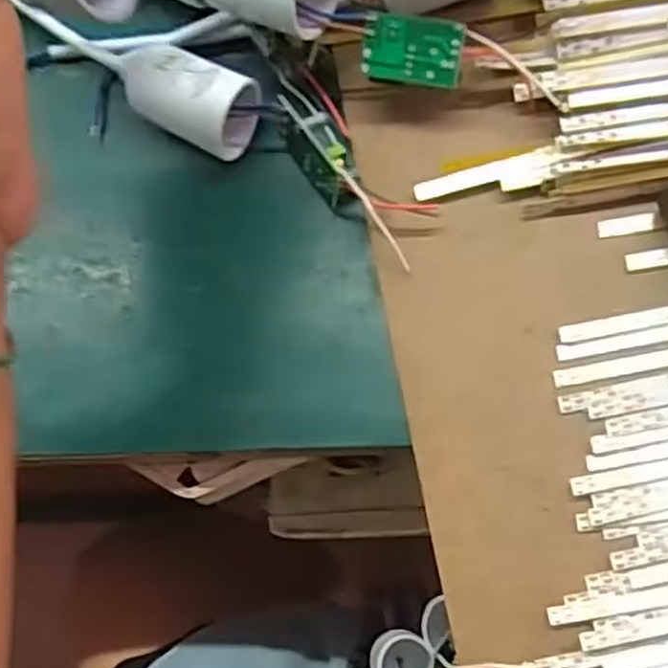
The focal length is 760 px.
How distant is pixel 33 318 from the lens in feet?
1.040

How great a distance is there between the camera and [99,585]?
0.556 metres

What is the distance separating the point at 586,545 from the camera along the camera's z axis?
0.244 metres

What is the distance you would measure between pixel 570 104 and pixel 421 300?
0.280 feet

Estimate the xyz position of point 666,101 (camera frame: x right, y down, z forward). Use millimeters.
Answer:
(119, -80, 278)

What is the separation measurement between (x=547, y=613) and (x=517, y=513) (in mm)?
36

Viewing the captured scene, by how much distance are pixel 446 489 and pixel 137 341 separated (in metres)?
0.137

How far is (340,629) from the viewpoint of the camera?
44.5cm

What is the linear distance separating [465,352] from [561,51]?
0.112 meters

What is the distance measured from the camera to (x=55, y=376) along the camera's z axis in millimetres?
307

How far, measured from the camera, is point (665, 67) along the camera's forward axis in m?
0.274

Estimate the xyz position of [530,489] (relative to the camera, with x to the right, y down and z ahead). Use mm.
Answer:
(69, 55, 253)

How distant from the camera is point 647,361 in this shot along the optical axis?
25.9 cm

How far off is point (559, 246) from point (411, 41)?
0.089 metres

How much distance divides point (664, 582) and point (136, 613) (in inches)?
17.57

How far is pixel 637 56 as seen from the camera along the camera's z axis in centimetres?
27.9

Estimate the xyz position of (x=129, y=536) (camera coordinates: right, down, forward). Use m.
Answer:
(-0.152, 0.155, 0.567)

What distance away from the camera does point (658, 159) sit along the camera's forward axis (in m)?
0.271

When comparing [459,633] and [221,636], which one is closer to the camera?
[459,633]
